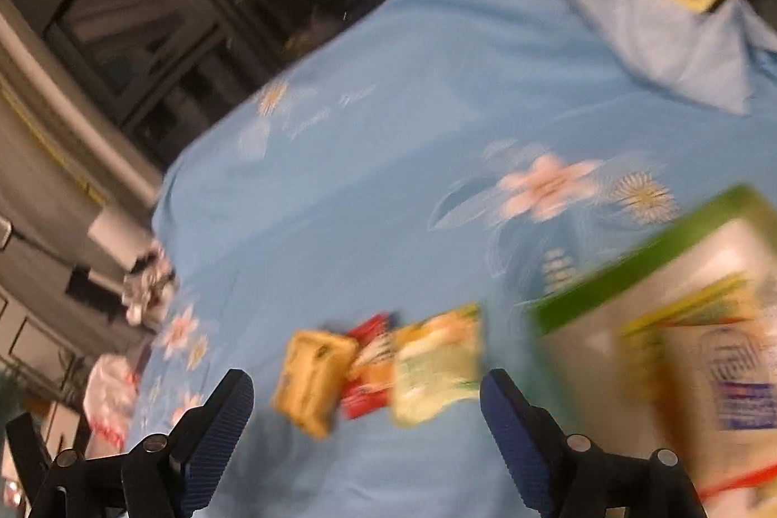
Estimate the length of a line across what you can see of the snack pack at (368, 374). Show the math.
Physical size ≈ 8.7 cm
Opposite edges: (364, 414), (376, 315)
Apparent size = √((376 − 364)² + (414 − 315)²) = 100 px
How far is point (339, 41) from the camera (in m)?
0.475
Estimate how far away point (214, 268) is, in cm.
61.9
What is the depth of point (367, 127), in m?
0.487
